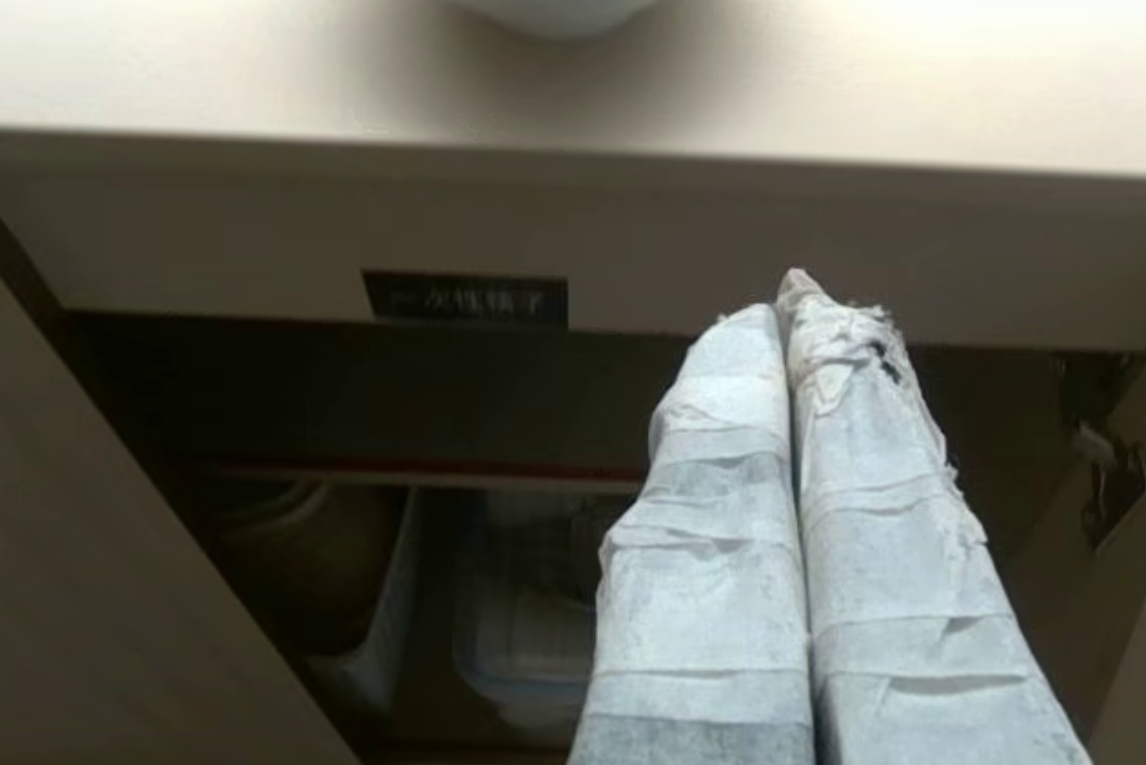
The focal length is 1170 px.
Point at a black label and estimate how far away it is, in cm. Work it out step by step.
Pixel: (464, 297)
Edges: (368, 295), (568, 305)
Apparent span = sqrt((568 - 368)**2 + (305 - 295)**2) = 200 px
Real span ~ 7.0 cm
Depth = focal length * real span / apparent span = 1170 * 7.0 / 200 = 41.0 cm
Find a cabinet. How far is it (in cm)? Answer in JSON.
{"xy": [322, 520], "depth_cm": 87.3}
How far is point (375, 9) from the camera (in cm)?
33.7
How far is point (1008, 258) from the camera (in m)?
0.372
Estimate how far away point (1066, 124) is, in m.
0.330
